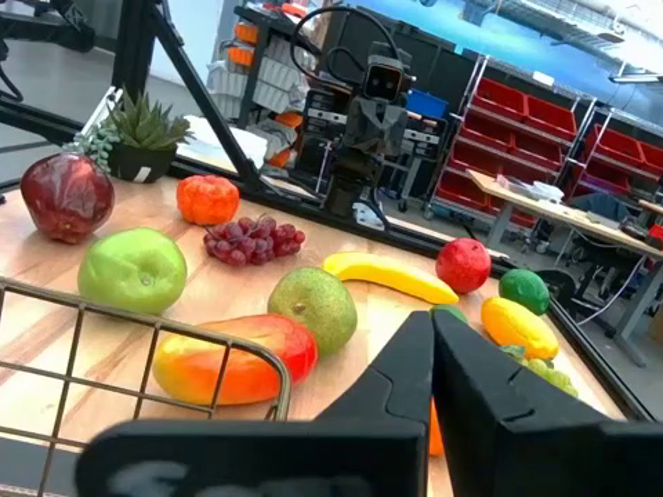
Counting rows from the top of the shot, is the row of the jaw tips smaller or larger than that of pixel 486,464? smaller
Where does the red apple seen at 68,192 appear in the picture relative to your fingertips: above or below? above
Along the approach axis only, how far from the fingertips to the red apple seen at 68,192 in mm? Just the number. 307
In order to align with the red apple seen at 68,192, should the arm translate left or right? left
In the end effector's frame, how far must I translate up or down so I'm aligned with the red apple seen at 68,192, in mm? down: 37
